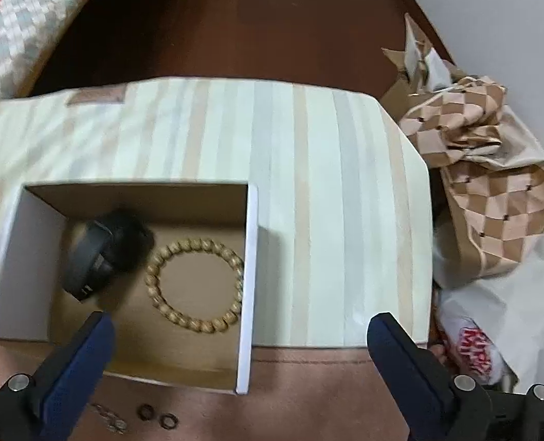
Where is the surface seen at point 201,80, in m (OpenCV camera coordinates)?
(-0.070, -0.144, 0.297)

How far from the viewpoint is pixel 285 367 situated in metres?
0.212

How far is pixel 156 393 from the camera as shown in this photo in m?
0.200

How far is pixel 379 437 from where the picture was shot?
0.634ft

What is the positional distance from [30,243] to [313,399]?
0.799 feet

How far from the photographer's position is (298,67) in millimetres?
916

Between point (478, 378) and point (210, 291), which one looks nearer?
point (210, 291)

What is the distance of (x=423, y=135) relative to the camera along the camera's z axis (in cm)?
50.5

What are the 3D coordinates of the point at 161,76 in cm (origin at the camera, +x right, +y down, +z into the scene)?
(-34.0, -46.2, 88.8)

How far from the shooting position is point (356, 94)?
298 millimetres

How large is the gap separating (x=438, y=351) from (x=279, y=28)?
1091 millimetres

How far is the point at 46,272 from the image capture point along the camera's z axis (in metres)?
0.208

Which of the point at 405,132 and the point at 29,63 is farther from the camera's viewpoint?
the point at 405,132

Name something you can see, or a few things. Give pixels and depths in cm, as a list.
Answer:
- pink cloth [320,400]: 20.4 cm
- checked cloth [485,164]: 53.2 cm
- box [251,278]: 16.5 cm
- printed bag [473,345]: 47.5 cm

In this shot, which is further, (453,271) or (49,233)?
(453,271)

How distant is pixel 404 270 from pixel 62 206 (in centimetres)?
28.0

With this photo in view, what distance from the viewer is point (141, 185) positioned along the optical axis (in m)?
0.184

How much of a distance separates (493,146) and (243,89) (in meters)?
0.499
